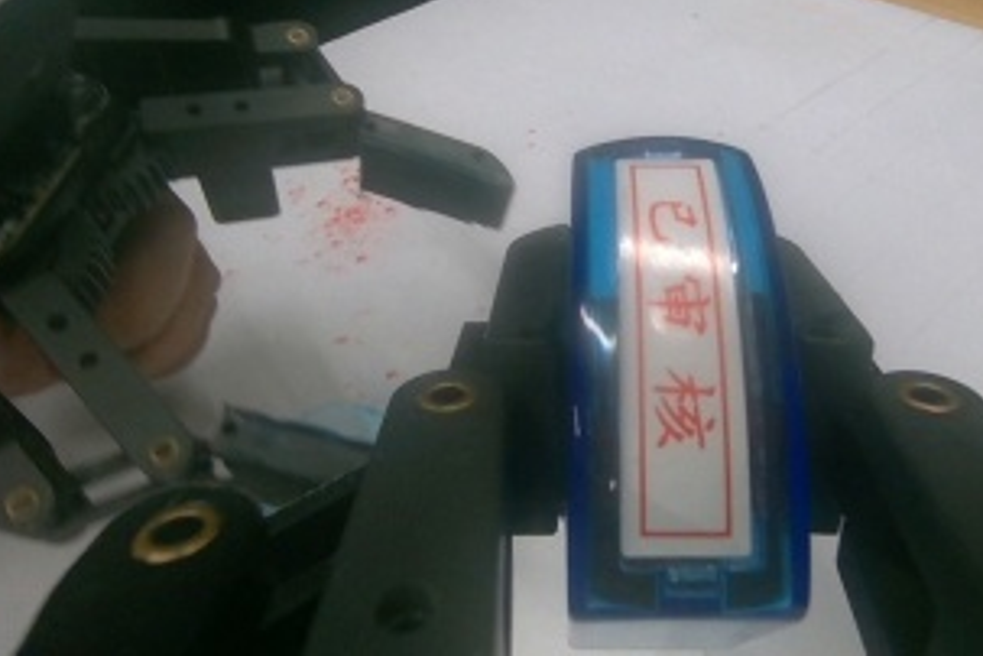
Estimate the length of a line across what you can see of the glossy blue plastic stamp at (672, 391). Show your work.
True size ≈ 2.5 cm
Edge pixels: (572, 391), (796, 391)
Size in the image = 796 − 572 = 224 px
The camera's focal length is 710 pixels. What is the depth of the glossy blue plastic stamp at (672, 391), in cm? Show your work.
Depth = focal length × true size ÷ size in the image = 710 × 2.5 ÷ 224 = 7.9 cm
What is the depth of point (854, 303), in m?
0.253
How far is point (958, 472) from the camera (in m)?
0.060
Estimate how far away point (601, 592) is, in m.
0.074
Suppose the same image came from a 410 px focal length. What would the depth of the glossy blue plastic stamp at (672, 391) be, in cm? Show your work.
Depth = focal length × true size ÷ size in the image = 410 × 2.5 ÷ 224 = 4.6 cm
